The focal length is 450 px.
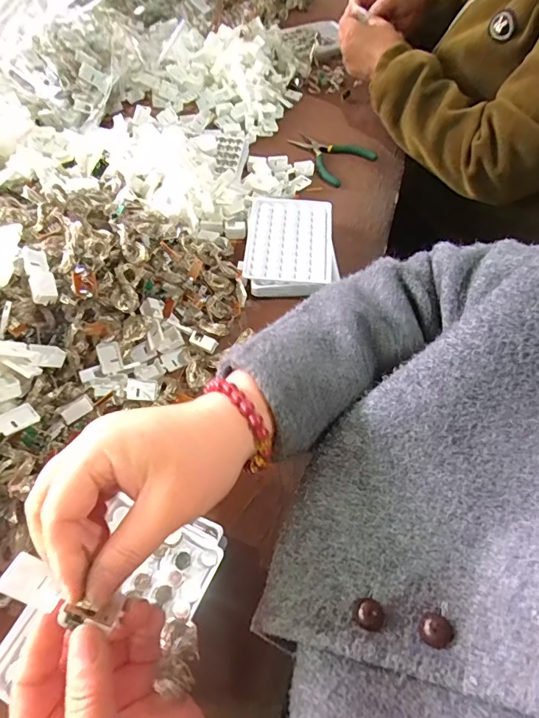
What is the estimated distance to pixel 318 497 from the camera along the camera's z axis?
26.0 centimetres

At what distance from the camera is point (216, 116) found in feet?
2.248

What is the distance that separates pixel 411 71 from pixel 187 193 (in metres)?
0.386

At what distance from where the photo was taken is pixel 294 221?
1.766 ft

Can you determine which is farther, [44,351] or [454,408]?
[44,351]

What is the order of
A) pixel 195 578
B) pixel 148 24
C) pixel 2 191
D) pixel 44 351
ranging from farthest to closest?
pixel 148 24 → pixel 2 191 → pixel 44 351 → pixel 195 578

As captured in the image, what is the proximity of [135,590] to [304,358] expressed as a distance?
192 millimetres

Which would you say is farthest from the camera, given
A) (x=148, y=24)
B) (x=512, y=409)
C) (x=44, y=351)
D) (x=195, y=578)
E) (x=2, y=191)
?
(x=148, y=24)

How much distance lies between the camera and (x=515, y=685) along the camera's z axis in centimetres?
17.6

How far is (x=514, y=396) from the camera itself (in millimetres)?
213

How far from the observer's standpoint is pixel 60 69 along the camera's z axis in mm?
614

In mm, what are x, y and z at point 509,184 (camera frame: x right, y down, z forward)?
(335, -244, 626)

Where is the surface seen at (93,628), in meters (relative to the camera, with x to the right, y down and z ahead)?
(-0.080, 0.122, 0.204)

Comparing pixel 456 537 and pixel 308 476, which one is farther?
pixel 308 476

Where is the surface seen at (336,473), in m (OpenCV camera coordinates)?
(0.039, 0.067, 0.262)

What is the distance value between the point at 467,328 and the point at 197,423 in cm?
14.4

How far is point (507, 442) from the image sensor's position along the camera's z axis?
219 mm

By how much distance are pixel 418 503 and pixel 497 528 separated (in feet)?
0.126

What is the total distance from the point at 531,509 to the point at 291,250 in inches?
14.71

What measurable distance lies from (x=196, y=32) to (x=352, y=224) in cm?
48.0

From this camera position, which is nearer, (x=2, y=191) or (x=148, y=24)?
(x=2, y=191)

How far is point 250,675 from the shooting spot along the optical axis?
1.029 feet

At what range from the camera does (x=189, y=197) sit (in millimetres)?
543
